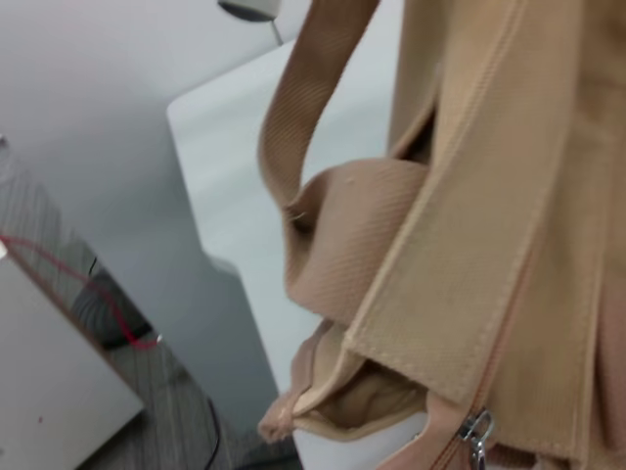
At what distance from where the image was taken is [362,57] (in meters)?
0.735

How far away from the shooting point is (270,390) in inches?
46.91

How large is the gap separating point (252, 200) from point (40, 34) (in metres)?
0.368

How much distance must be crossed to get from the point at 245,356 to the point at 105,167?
0.461 m

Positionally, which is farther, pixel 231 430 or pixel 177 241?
pixel 231 430

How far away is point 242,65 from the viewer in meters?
0.822

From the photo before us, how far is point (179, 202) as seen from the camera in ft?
2.951

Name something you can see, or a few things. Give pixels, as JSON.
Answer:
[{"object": "handle", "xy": [303, 108]}]

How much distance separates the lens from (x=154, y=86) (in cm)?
79.7

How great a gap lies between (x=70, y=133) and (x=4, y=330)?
518 mm

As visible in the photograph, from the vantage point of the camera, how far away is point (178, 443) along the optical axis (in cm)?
134.4

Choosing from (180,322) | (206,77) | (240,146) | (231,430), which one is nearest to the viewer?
(240,146)

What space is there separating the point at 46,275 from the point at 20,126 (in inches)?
49.16

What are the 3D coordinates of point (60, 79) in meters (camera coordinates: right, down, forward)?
(-0.328, -0.199, 0.757)

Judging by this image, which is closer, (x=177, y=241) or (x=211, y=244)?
(x=211, y=244)

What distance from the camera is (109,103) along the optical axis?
790 mm

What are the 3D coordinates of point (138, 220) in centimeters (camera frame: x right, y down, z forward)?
(-27.3, -2.4, 89.5)

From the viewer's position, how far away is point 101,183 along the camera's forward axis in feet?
2.776
